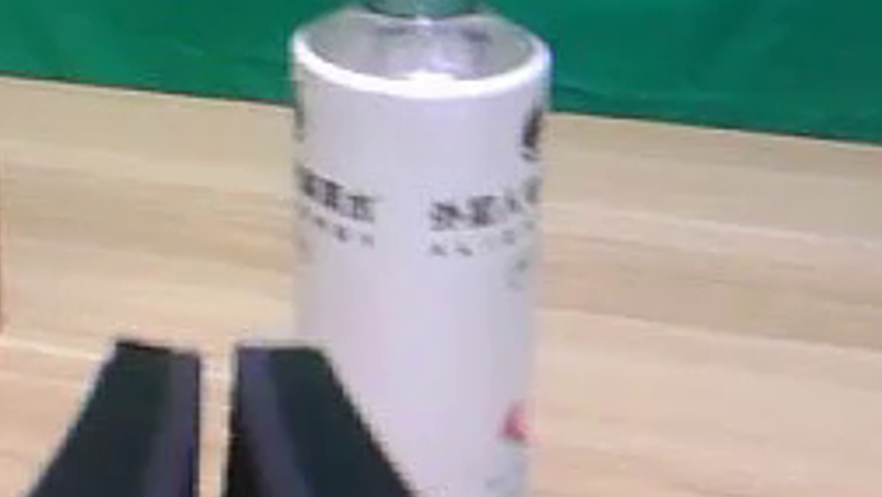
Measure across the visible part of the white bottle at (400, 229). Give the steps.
Real size: about 6.0 cm
Endpoints: (298, 223), (535, 239)
Size in pixels = sqrt((535 - 298)^2 + (239 - 223)^2) = 238 px
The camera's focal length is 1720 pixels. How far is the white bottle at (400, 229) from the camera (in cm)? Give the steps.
Depth = focal length * real size / size in pixels = 1720 * 6.0 / 238 = 43.4 cm
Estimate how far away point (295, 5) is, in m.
1.04
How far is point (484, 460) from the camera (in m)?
0.46
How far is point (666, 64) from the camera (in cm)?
98.3
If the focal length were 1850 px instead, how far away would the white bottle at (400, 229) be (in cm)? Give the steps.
Depth = focal length * real size / size in pixels = 1850 * 6.0 / 238 = 46.6 cm
